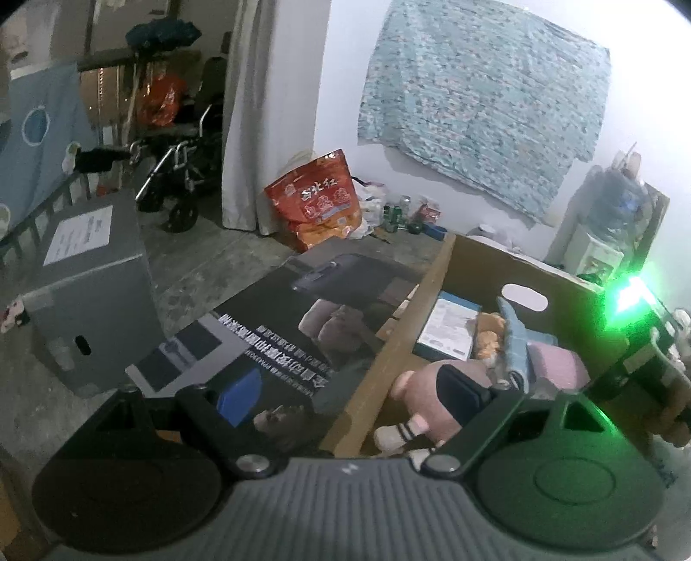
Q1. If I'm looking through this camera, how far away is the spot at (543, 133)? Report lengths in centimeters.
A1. 136.4 cm, roughly.

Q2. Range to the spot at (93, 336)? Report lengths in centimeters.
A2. It's roughly 63.4 cm from the lens.

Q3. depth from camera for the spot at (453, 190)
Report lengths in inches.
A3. About 69.7 in.

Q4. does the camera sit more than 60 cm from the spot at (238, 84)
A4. yes

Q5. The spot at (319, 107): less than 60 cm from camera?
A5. no

